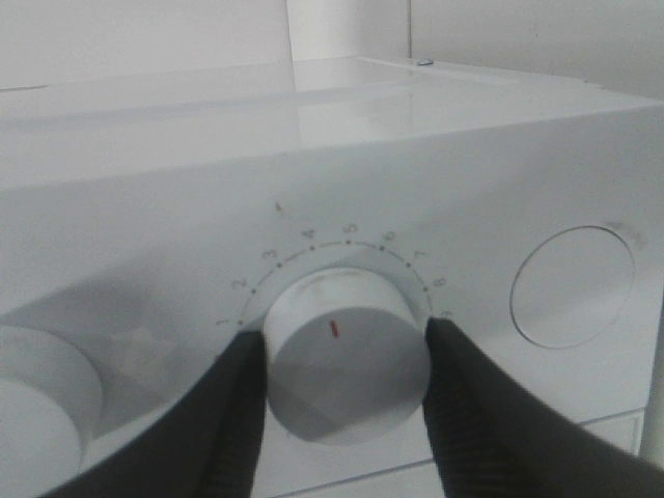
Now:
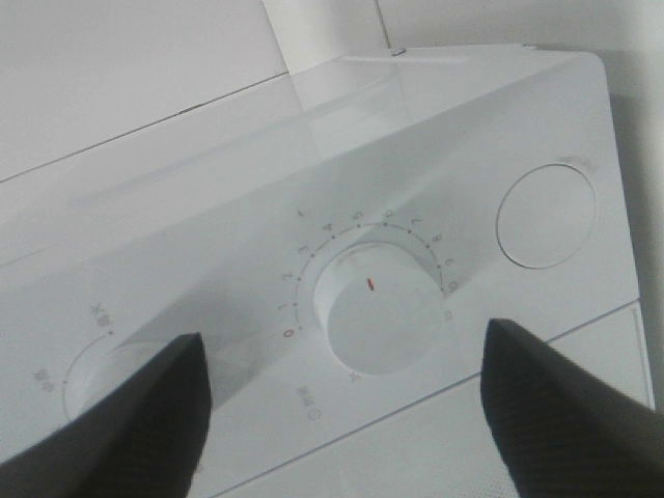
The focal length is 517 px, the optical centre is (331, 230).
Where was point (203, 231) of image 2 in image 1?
[141, 199]
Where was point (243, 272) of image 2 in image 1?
[182, 265]
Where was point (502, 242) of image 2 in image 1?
[514, 306]
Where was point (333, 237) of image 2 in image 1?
[312, 248]
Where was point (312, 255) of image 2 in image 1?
[279, 266]
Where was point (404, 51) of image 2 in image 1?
[431, 63]
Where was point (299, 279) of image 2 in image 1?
[253, 292]
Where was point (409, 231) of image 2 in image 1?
[407, 265]
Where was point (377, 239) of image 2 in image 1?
[366, 265]
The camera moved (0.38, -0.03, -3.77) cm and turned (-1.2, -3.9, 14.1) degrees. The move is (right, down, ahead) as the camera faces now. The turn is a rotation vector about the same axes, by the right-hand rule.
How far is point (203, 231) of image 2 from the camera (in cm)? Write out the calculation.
Match in image 1: (141, 199)
Lens distortion: small
With the camera's turn undone = (141, 199) rotated by (1.2, 3.9, -14.1) degrees = (177, 231)
Parallax in x = 177 - 203 = -26 px
Pixels from centre = 177 - 331 = -154 px
Depth = (focal length * move right - pixels from centre * move ahead) / parallax = (517 * 0.38 - (-154) * (-3.77)) / (-26) = (196.46 - 580.58) / (-26) = -384.12 / (-26) = 14.8 cm
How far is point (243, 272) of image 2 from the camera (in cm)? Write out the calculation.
Match in image 1: (182, 265)
Lens distortion: small
With the camera's turn undone = (182, 265) rotated by (1.2, 3.9, -14.1) degrees = (231, 284)
Parallax in x = 231 - 243 = -12 px
Pixels from centre = 231 - 331 = -100 px
Depth = (focal length * move right - pixels from centre * move ahead) / parallax = (517 * 0.38 - (-100) * (-3.77)) / (-12) = (196.46 - 377) / (-12) = -180.54 / (-12) = 15.0 cm
